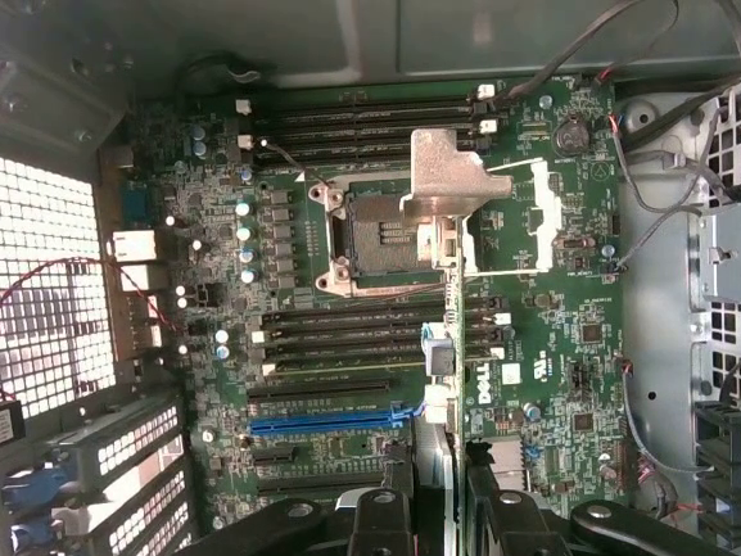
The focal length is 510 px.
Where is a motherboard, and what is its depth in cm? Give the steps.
Location: (303, 292)
Opposite edges: (170, 314), (619, 293)
Size in the image = √((619 - 170)² + (314 - 293)²) = 449 px
True size ≈ 28.4 cm
Distance from the camera = focal length · true size / size in the image = 510 · 28.4 / 449 = 32.3 cm
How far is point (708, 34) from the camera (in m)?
0.271
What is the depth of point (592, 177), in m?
0.318
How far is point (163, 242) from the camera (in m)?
0.299
